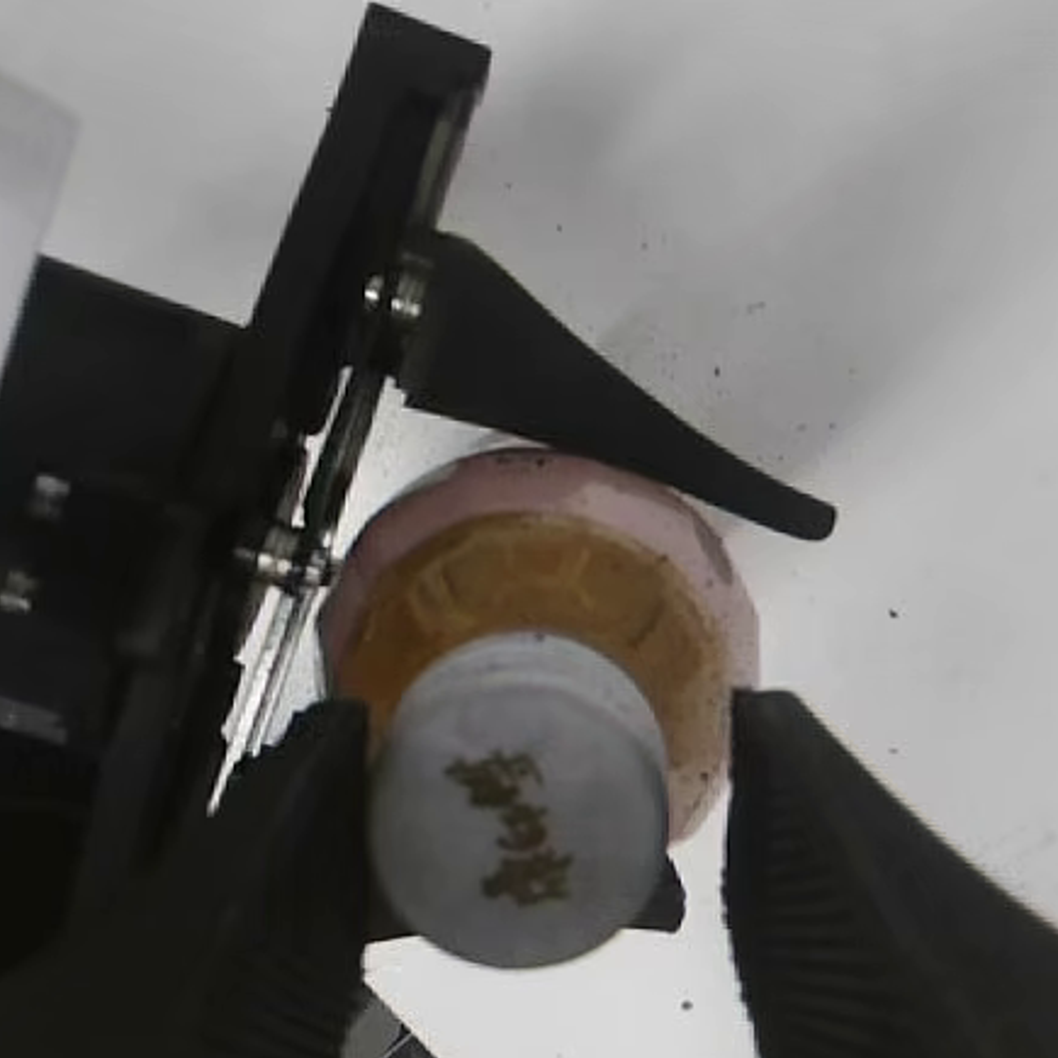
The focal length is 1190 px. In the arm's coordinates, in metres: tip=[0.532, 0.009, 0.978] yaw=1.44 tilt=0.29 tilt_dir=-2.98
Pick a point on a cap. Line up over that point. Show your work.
Cap: at (514, 830)
Going straight down, the gripper lands at: (551, 789)
Offset right in the image ≈ -0.003 m
Offset up in the image ≈ 0.000 m
Image right, in the arm's axes = (cos(yaw), sin(yaw)) = (cos(1.44), sin(1.44)) = (0.130, 0.991)
Image up, in the arm's axes = (-sin(yaw), cos(yaw)) = (-0.991, 0.130)
Move = offset right · image right + offset up · image up = -0.003 · (0.130, 0.991) + 0.000 · (-0.991, 0.130) = (0.000, -0.003) m
Target = tip + move = (0.532, 0.009) + (0.000, -0.003) = (0.532, 0.006) m
Distance to move = √(0.000² + (-0.003)²) = 0.003 m
Lined up before moving (within 0.02 m)? 0.003 < 0.02, so yes
